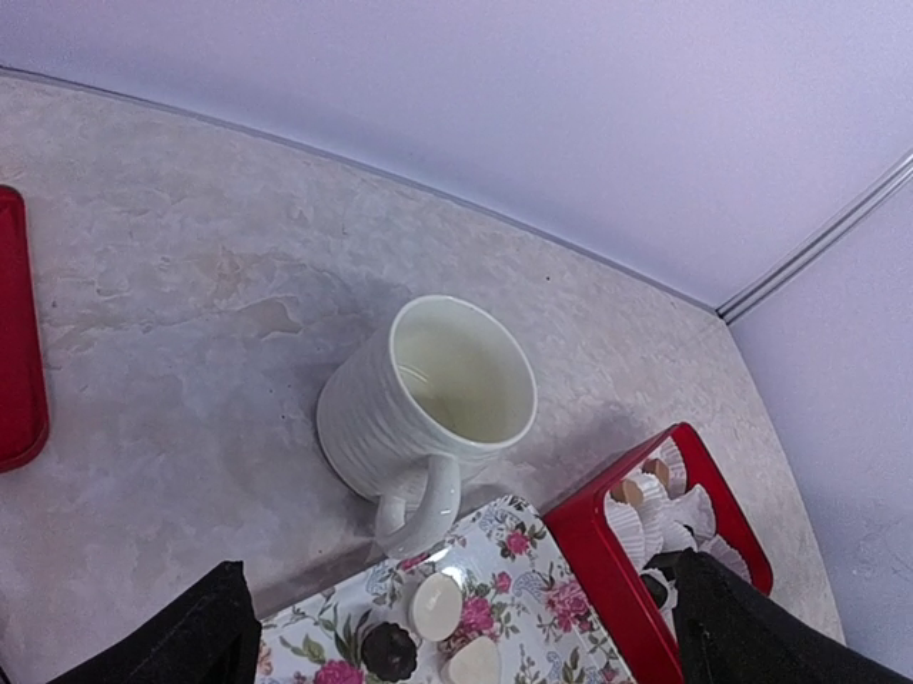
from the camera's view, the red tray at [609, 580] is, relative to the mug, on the right.
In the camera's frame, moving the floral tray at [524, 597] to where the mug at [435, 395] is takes 2 in left, 5 in up and 1 in forward.
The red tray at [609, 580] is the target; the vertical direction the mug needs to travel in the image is down.
